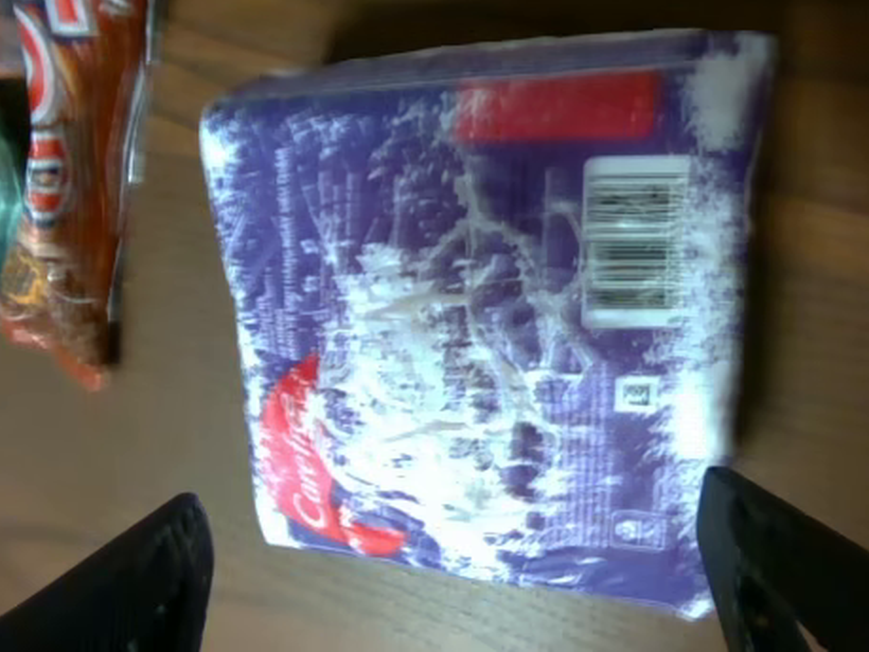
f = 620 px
1. Give me the in-plane correction for aiming the gripper at the orange-brown packet at <86, 8>. Give it in centimeters. Roughly is fine. Say it as you would aloud.
left by ten centimetres, up by eight centimetres
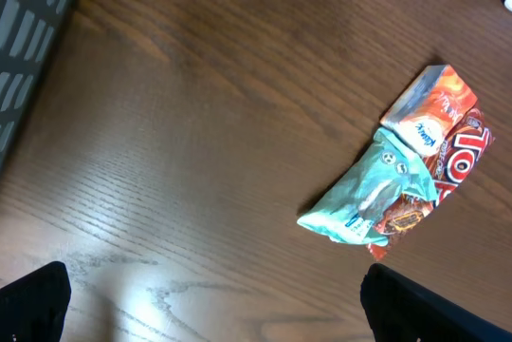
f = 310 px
2. Give me the in-plane correction for aiming the gripper at the orange wrapper at <429, 108>. Give it in centimeters. Roughly is fine. Say it as you would aloud.
right by twenty centimetres, up by zero centimetres
